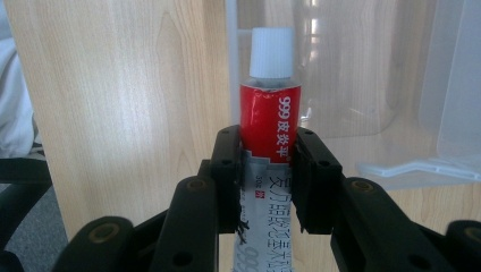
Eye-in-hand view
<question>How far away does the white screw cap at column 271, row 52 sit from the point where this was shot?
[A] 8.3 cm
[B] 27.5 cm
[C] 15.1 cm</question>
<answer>A</answer>
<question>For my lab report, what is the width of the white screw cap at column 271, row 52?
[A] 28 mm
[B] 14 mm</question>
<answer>B</answer>
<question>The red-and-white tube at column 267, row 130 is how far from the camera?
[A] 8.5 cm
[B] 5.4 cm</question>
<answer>A</answer>
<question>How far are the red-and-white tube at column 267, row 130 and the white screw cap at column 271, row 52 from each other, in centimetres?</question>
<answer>2.6 cm</answer>
